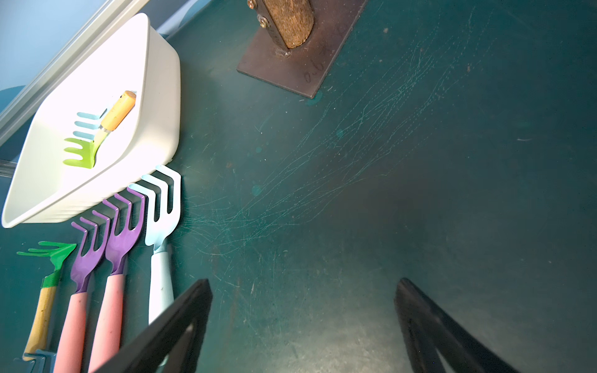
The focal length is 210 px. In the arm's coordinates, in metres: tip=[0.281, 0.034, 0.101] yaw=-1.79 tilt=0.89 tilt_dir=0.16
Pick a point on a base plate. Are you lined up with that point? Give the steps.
Base plate: at (297, 71)
Going straight down, the gripper lands at: (344, 279)
Gap right in the picture ≈ -0.043 m
Gap up in the picture ≈ 0.219 m
Picture right, in the arm's axes = (cos(yaw), sin(yaw)) = (cos(-1.79), sin(-1.79)) = (-0.217, -0.976)
Picture up, in the arm's axes = (-sin(yaw), cos(yaw)) = (0.976, -0.217)
Move = gap right · picture right + gap up · picture up = -0.043 · (-0.217, -0.976) + 0.219 · (0.976, -0.217) = (0.223, -0.006) m
Goal = tip + move = (0.281, 0.034) + (0.223, -0.006) = (0.504, 0.028) m
Length of the move = √(0.223² + (-0.006)²) = 0.223 m
Lined up (within 0.02 m)? 0.223 ≥ 0.02, so no
